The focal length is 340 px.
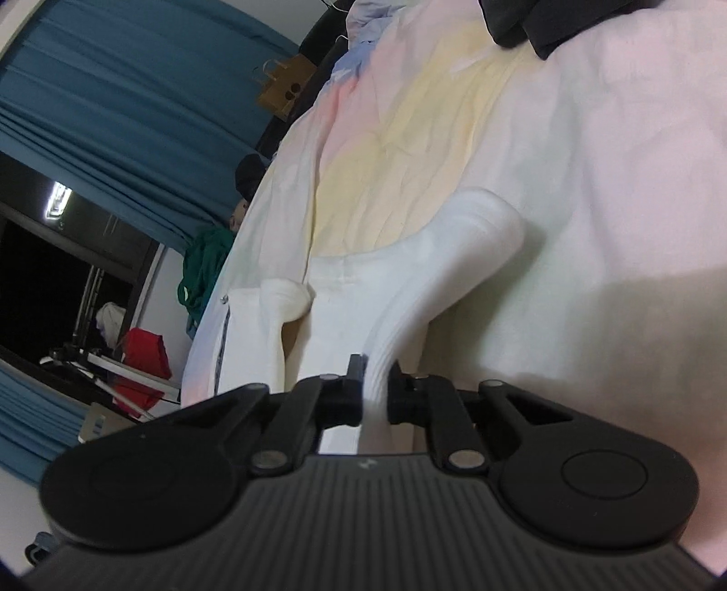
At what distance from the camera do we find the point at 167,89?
1370 millimetres

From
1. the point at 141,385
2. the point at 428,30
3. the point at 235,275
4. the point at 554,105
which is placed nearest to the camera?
the point at 554,105

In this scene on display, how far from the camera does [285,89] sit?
148.4 centimetres

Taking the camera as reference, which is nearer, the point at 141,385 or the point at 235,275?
the point at 235,275

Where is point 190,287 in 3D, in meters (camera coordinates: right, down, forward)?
(-0.797, 0.009, 1.350)

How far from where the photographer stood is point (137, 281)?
1572 millimetres

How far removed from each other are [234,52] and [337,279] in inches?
77.93

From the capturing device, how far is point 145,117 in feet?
4.413

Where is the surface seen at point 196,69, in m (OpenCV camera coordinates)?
(-0.972, -1.202, 1.432)

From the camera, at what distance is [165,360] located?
52.10 inches

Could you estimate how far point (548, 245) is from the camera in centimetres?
15.9

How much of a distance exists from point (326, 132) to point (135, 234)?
1654 mm

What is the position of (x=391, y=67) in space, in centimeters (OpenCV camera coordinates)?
(3.1, -33.4, 44.5)

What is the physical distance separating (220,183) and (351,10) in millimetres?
1182

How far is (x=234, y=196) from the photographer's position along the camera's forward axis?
167.9 centimetres

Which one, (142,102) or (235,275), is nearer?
(235,275)

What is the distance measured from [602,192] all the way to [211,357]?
0.566 meters

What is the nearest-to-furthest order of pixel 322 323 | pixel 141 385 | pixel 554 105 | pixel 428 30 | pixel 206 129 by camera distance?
pixel 554 105
pixel 322 323
pixel 428 30
pixel 141 385
pixel 206 129

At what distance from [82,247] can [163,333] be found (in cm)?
73.2

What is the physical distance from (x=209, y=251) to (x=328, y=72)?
35.46 inches

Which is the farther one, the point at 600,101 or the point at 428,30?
the point at 428,30

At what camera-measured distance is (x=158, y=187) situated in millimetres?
1451

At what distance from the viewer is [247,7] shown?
1.410 meters
